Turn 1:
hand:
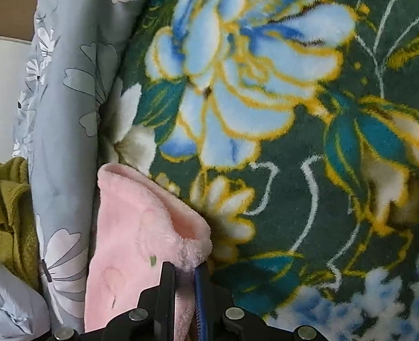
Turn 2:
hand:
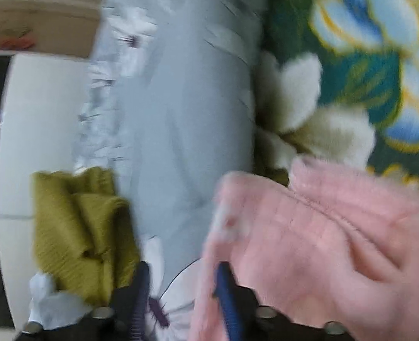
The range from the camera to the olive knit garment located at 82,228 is 25.9 centimetres.
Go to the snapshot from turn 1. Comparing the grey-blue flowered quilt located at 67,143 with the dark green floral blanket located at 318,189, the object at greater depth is the grey-blue flowered quilt.
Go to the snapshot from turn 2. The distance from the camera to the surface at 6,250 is 110.0 centimetres.
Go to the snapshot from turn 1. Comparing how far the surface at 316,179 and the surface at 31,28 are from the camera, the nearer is the surface at 316,179.
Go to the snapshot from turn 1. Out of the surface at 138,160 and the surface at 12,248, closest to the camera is the surface at 138,160.
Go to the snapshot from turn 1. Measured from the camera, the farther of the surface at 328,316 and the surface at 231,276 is the surface at 231,276.
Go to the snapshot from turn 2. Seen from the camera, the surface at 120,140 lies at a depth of 35.0 centimetres.
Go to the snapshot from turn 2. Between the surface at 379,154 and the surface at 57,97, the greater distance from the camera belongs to the surface at 57,97.
